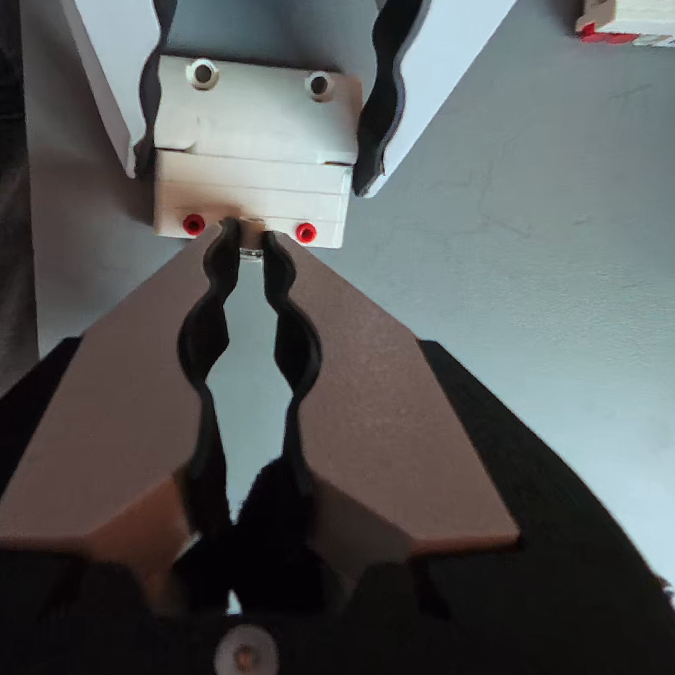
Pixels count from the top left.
Which of these is closer to the viewer: the spot at pixel 153,2 or the spot at pixel 83,539?
the spot at pixel 83,539
How much more depth does the spot at pixel 654,386 have than the spot at pixel 296,454? (in inches)
~5.0in
Give the depth of the spot at pixel 663,612 relative to the camera. (in inches)
~2.6in
Give me the depth of the spot at pixel 654,246. (in inches)
~7.5in
